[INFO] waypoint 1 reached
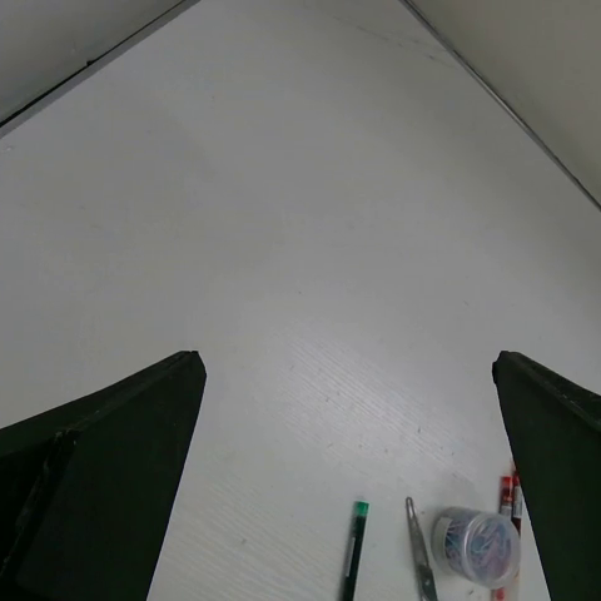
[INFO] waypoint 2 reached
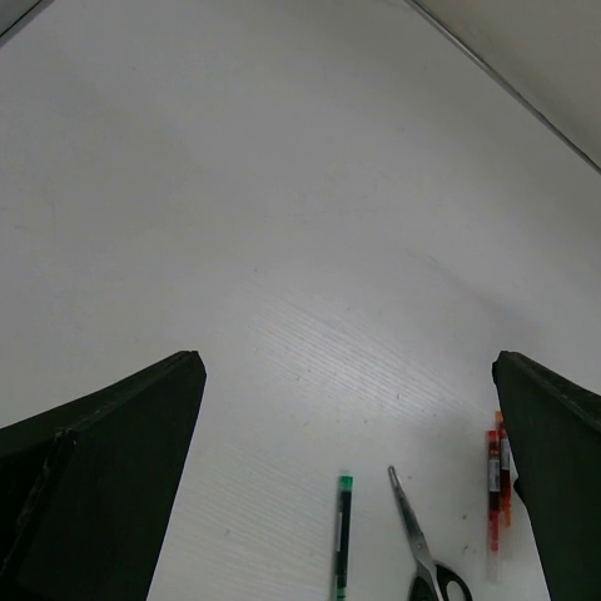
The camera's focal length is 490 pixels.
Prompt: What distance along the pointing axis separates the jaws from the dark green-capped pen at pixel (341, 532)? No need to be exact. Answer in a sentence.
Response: Along the gripper's pointing direction, the dark green-capped pen at pixel (341, 532) lies ahead of the fingertips by 1 inch.

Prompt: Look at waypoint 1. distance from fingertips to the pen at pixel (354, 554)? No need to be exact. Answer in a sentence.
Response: The distance from the fingertips to the pen at pixel (354, 554) is 12 inches.

